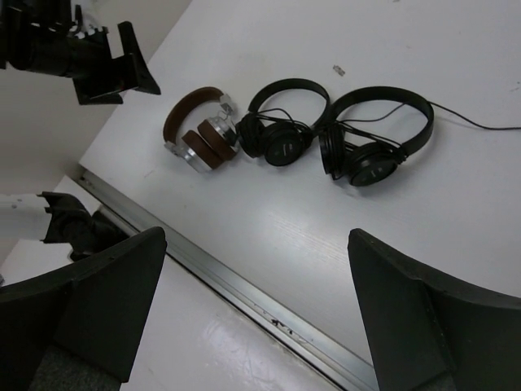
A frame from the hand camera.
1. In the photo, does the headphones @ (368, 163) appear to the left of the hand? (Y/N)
N
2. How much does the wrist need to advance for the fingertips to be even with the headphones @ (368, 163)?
Approx. 20.3 cm
